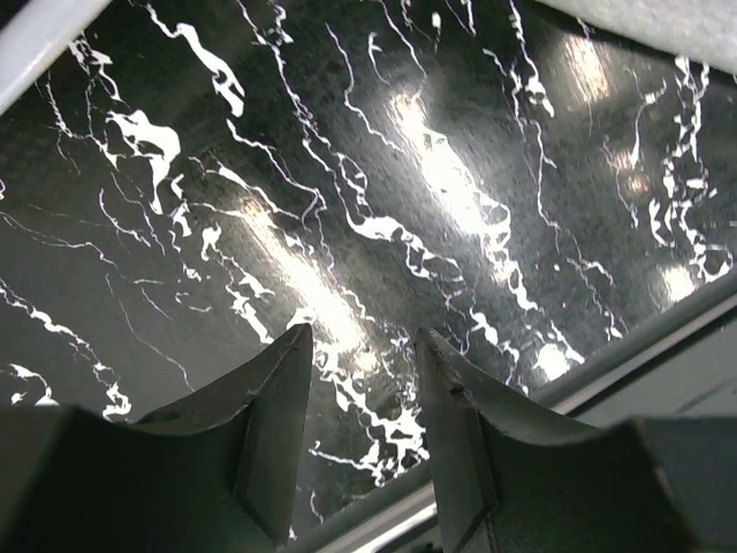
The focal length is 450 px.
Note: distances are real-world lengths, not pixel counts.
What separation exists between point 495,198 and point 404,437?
0.611 ft

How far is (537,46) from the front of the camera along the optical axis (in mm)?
263

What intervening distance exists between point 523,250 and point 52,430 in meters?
0.300

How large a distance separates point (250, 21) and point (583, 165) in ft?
0.719

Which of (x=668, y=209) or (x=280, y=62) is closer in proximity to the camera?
(x=280, y=62)

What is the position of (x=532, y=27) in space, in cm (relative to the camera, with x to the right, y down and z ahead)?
(9.5, -14.8, 25.9)

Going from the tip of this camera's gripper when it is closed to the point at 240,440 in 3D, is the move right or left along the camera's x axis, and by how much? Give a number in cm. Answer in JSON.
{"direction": "left", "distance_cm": 1.9}

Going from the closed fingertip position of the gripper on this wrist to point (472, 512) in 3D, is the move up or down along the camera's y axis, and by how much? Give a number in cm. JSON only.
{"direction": "down", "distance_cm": 2.0}

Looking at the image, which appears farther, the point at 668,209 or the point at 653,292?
the point at 653,292

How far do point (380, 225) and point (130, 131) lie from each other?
0.152 metres

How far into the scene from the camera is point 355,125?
263 mm

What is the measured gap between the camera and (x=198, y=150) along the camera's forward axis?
25.5 cm

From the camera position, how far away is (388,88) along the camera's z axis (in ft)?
0.850

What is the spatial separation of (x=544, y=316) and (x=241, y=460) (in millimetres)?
290

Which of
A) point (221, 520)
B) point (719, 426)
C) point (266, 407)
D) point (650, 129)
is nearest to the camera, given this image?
point (719, 426)

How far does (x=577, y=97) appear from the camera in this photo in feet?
0.905

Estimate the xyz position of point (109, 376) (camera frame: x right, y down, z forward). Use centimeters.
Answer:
(-17.0, 6.2, 29.0)

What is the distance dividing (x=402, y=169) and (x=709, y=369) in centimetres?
30.0

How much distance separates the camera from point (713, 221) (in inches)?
12.48

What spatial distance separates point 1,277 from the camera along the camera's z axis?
0.858 feet

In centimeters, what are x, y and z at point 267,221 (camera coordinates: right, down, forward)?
(-6.2, -3.6, 27.4)

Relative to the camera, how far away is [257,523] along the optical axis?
0.082 meters

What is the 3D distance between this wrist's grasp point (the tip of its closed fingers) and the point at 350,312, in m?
0.151

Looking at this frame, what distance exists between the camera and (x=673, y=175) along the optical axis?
0.301 metres

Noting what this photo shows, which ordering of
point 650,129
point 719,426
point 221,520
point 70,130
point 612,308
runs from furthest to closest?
point 612,308
point 650,129
point 70,130
point 221,520
point 719,426

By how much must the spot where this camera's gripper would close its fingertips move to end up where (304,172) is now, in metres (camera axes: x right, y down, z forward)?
(-0.037, -0.084, 0.118)

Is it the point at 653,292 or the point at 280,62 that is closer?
the point at 280,62
